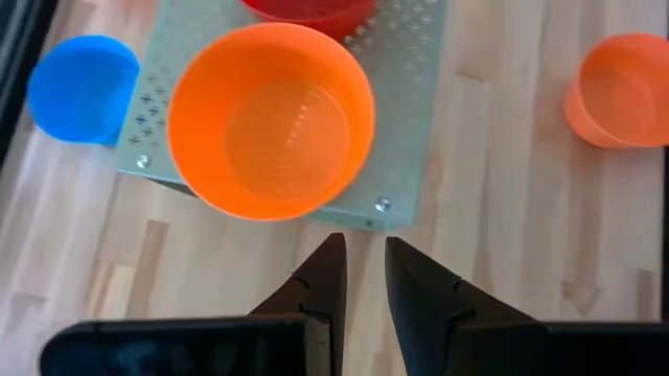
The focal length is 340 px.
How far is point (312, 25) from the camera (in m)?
0.21
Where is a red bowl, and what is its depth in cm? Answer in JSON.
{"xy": [332, 16], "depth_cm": 21.1}
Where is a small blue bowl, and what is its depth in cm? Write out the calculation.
Pixel: (85, 74)
Edge pixels: (64, 140), (96, 36)
Apparent size = sqrt((96 - 64)**2 + (140 - 36)**2) = 109 px
Actual size ~ 11.7 cm
Depth = focal length * actual size / apparent size = 340 * 11.7 / 109 = 36.5 cm
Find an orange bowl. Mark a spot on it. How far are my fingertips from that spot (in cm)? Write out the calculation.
Where the fingertips would meet: at (368, 250), depth ~ 11.0 cm
Orange bowl: at (270, 118), depth ~ 22.8 cm
Forward = object depth - fingertip depth = 22.8 - 11.0 = 11.8 cm
Right of the fingertips ~ -5.5 cm
Down from the fingertips ~ -6.8 cm
Total distance = sqrt(forward**2 + right**2 + down**2) = sqrt(11.8**2 + (-5.5)**2 + (-6.8)**2) = 14.7 cm
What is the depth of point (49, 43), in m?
0.41
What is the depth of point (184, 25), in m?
0.25
